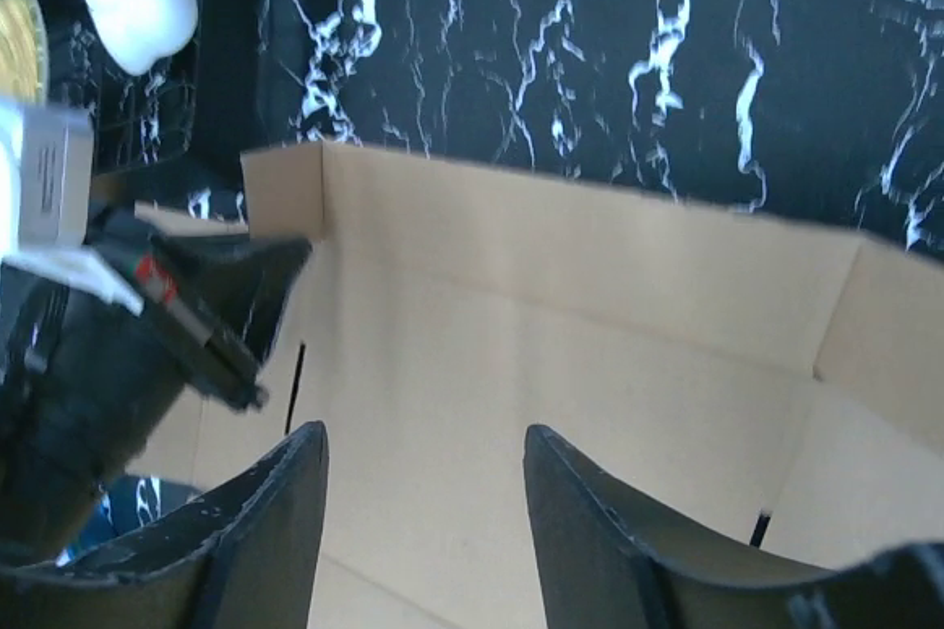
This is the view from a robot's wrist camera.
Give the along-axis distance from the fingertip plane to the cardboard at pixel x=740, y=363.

Around 0.100 metres.

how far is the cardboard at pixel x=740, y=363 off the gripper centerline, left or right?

0.142 metres right.

